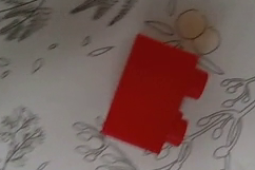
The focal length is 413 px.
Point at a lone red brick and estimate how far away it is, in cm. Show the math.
Location: (154, 92)
Edges: (138, 146), (176, 46)
Span in the image = √((176 - 138)² + (146 - 46)²) = 107 px
Real span ≈ 3.2 cm
Distance = focal length × real span / span in the image = 413 × 3.2 / 107 = 12.4 cm
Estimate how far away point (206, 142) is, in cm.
15.4
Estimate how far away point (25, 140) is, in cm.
16.0
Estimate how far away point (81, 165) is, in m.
0.160
